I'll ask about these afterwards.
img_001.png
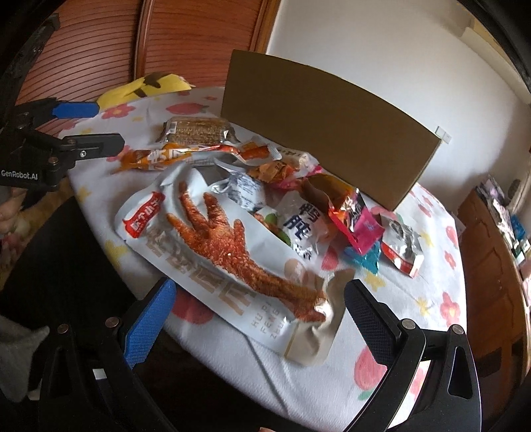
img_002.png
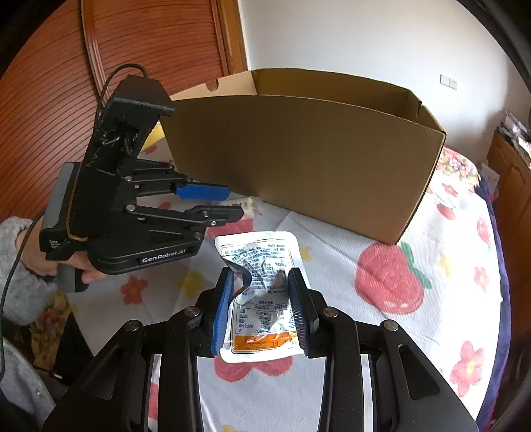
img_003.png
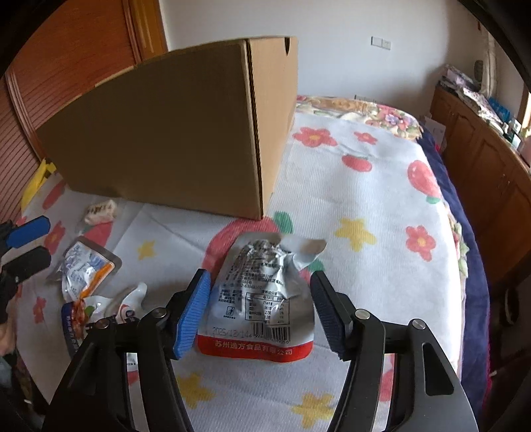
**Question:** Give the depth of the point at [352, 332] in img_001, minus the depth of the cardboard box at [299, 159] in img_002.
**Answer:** -5.0 cm.

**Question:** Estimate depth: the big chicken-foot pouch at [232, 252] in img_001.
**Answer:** Roughly 11.9 cm.

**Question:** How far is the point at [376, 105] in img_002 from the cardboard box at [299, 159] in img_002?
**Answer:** Roughly 23.1 cm.

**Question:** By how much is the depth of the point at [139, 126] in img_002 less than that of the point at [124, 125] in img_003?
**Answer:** 3.0 cm.

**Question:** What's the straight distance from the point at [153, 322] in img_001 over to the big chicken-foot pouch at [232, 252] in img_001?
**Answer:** Roughly 6.0 cm.

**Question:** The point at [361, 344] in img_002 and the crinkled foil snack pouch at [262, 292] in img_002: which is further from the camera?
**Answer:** The crinkled foil snack pouch at [262, 292] in img_002.

